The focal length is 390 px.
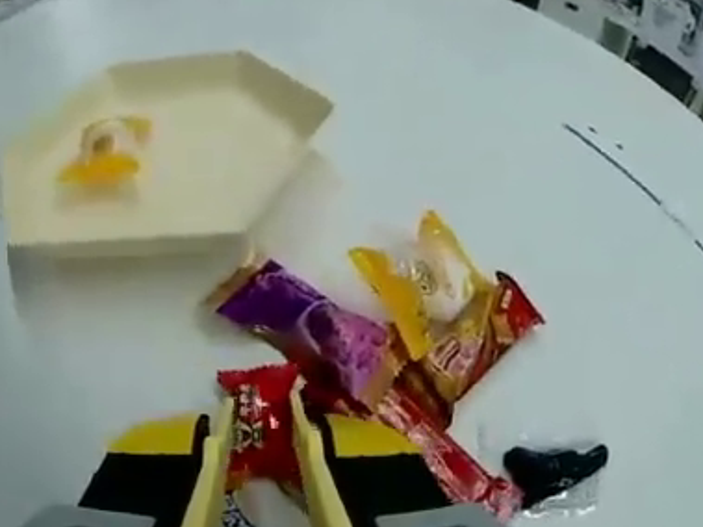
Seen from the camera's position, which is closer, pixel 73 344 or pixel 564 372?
pixel 73 344

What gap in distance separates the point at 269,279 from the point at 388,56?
0.32 meters

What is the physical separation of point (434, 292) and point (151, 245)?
122 mm

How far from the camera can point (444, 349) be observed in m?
0.15

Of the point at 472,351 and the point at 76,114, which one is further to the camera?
the point at 76,114

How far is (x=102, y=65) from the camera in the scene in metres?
0.32

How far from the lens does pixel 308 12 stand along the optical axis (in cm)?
46.0

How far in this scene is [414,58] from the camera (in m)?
0.38

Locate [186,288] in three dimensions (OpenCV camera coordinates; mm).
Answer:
(-76, 12, 171)

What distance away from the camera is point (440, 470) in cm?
12.3

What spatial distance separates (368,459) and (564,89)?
1.614 ft

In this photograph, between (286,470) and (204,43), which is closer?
(286,470)

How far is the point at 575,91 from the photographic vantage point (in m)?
0.41

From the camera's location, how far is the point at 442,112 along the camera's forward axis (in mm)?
305

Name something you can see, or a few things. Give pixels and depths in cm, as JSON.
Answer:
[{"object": "cream hexagonal plastic tray", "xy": [167, 154], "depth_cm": 22.4}, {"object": "small red packet", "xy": [260, 431], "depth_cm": 12.8}, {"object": "purple foil packet", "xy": [301, 325], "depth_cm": 14.7}, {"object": "yellow-wrapped sweet", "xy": [101, 147], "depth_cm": 18.4}, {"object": "yellow packet", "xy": [427, 288], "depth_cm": 16.0}, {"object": "broad white round table", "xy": [460, 106], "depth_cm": 31.8}]

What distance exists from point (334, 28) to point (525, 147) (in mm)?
276

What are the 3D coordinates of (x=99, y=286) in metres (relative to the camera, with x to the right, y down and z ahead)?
(-0.122, 0.013, 0.163)

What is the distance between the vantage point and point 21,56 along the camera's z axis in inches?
13.86
